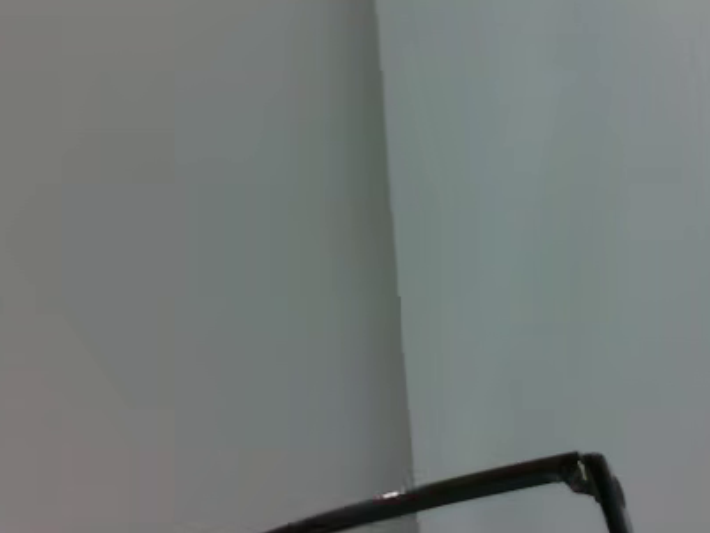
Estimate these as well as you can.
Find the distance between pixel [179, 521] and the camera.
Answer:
about 0.860 meters
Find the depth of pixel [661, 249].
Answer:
about 0.597 meters
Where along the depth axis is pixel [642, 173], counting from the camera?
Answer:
about 0.604 meters
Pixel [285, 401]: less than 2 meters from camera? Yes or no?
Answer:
yes
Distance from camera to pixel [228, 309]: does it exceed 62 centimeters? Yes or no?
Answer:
yes
